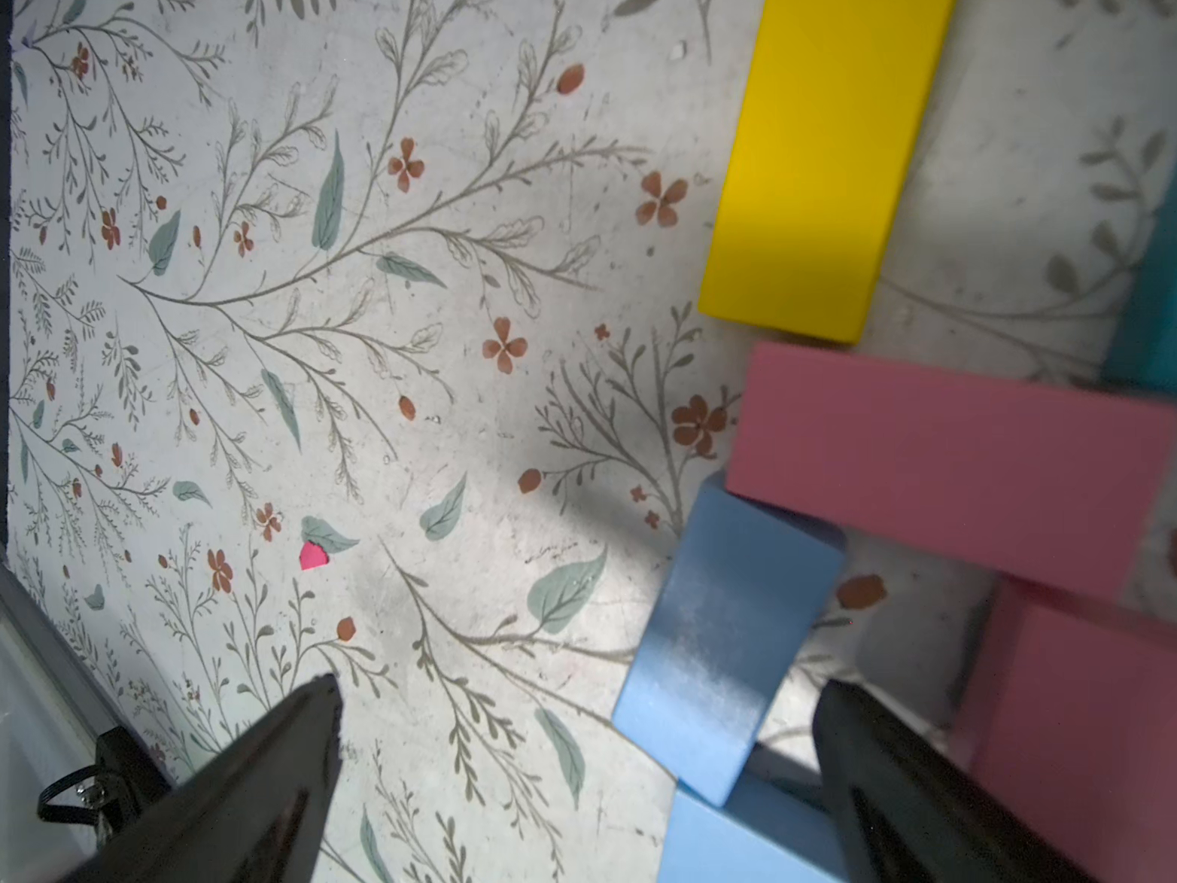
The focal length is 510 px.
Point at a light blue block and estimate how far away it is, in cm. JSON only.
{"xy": [728, 645], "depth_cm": 10.5}
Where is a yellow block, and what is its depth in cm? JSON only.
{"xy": [822, 159], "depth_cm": 8.9}
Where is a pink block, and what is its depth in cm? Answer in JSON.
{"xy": [949, 455], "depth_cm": 8.4}
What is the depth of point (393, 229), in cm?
15.8
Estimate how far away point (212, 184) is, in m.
0.201
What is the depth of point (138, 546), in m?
0.257
